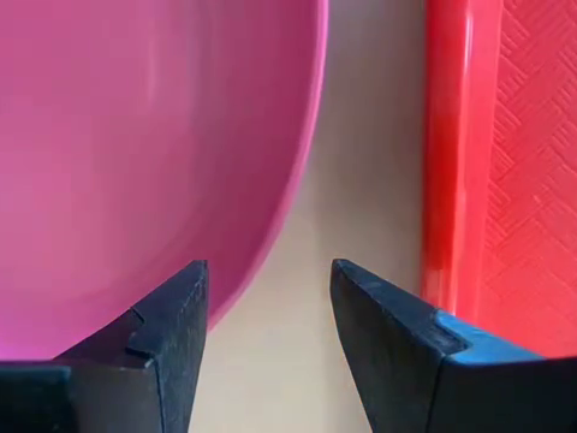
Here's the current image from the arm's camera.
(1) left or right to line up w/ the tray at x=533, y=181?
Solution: right
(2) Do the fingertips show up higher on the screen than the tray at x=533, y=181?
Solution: no
